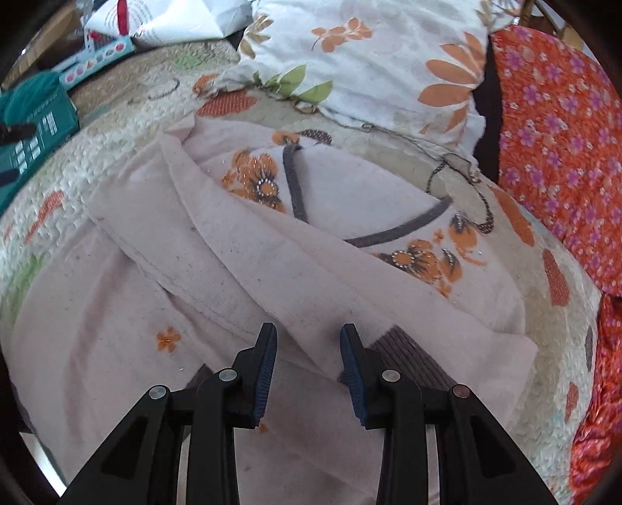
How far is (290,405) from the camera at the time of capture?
122 mm

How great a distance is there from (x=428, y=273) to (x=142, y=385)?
0.224m

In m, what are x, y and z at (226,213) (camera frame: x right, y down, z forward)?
(-0.058, -0.039, 0.162)

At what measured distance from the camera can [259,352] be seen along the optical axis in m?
0.091

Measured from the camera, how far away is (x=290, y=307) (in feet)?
0.431

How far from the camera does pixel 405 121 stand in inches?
9.68

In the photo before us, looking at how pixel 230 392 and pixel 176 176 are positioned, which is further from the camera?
pixel 176 176

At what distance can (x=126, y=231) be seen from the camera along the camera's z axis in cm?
16.0

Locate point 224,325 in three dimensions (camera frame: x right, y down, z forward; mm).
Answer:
(-51, 36, 138)

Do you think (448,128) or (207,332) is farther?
(448,128)

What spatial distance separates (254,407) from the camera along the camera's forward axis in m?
0.065

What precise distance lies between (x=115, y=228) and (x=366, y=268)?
0.213m

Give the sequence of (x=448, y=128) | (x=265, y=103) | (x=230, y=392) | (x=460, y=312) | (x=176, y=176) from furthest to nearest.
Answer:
(x=265, y=103) → (x=448, y=128) → (x=176, y=176) → (x=460, y=312) → (x=230, y=392)

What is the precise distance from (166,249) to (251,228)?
68mm

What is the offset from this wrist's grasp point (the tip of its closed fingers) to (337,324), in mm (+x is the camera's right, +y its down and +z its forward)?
(15, -6, -5)

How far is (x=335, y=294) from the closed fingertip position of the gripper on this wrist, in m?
0.026

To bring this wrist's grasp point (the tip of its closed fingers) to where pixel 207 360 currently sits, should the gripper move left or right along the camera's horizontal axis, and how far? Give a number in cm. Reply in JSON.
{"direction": "left", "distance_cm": 6.2}

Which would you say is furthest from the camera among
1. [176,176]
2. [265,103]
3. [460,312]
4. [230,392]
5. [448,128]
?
[265,103]

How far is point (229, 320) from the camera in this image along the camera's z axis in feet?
0.453

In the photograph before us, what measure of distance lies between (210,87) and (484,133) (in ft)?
1.442

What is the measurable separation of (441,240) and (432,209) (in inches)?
1.37

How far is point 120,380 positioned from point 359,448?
0.527 feet

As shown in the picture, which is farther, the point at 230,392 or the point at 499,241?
the point at 499,241

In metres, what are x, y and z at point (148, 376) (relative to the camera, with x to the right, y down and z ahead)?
(-0.105, 0.072, 0.120)

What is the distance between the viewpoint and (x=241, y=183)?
19.7cm

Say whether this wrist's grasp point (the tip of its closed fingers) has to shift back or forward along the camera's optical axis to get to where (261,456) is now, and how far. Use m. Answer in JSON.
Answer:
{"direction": "back", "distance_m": 0.022}

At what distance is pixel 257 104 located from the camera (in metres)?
0.278
